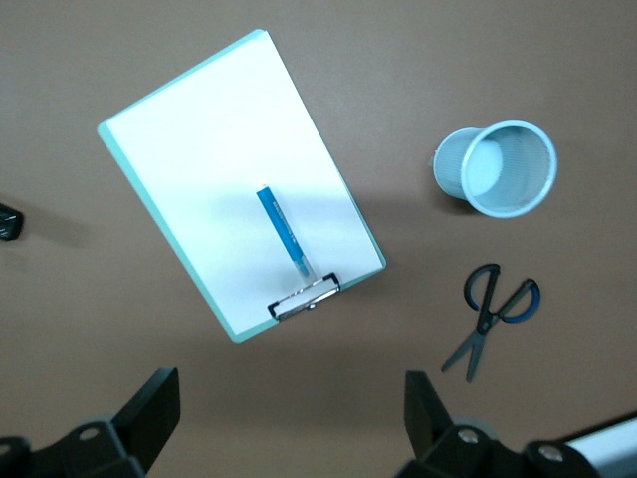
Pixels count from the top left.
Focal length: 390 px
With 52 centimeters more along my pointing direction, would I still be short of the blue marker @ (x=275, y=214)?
no

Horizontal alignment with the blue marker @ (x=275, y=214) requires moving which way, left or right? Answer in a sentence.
From the hand's current position, the blue marker @ (x=275, y=214) is to the left.

